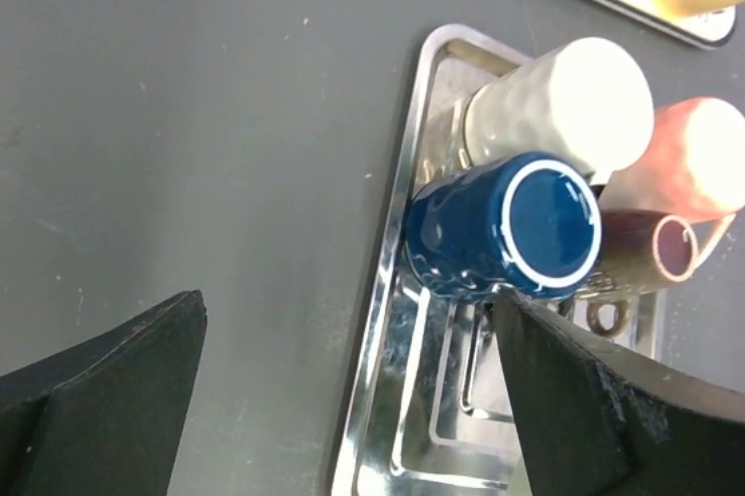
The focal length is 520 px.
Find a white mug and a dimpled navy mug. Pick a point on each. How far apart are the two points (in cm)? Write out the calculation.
White mug: at (575, 104), depth ≈ 30.0 cm
Dimpled navy mug: at (516, 222), depth ≈ 27.5 cm
Gap across the image ≈ 8.1 cm
Depth gap = 30.0 - 27.5 = 2.5 cm
Total distance = √(gap across the image² + depth gap²) = √(8.1² + 2.5²) = 8.5 cm
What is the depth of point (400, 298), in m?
0.34
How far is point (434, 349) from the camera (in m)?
0.34
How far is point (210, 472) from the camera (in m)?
0.28
